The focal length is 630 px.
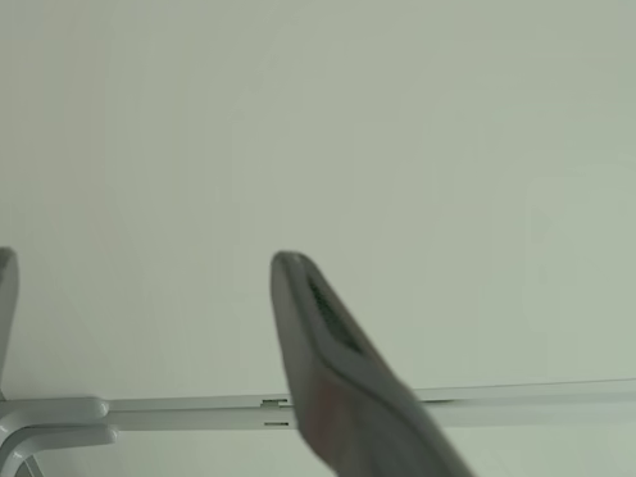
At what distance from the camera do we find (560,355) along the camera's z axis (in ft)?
2.941

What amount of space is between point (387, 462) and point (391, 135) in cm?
60.1

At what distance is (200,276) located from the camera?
74.9cm

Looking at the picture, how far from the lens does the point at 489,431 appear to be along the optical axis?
974 mm

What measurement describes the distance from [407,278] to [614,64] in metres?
0.294

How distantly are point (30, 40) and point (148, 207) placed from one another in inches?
8.69

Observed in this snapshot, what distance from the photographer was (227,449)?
0.976 metres

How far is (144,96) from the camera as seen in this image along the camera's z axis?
595 mm

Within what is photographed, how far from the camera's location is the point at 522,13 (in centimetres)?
59.6

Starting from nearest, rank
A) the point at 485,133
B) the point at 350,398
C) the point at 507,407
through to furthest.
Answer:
the point at 350,398 < the point at 485,133 < the point at 507,407

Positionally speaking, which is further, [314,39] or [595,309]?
[595,309]

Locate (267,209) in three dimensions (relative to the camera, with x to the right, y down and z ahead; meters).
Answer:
(-0.054, -0.032, 0.700)

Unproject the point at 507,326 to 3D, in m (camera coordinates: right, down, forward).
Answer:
(0.221, 0.107, 0.856)

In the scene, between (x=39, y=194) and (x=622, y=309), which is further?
(x=622, y=309)

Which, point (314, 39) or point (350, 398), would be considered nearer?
point (350, 398)

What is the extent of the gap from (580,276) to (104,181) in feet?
1.781

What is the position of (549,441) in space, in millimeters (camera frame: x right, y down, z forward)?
(312, 285, 996)

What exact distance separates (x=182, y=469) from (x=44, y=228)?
52.1 cm

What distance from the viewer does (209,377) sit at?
87.0 centimetres

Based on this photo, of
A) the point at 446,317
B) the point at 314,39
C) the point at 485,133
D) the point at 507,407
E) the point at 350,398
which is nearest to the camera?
the point at 350,398

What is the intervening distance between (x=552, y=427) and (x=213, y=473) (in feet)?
1.611

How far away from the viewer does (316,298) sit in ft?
0.315

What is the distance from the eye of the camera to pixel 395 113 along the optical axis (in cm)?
64.6
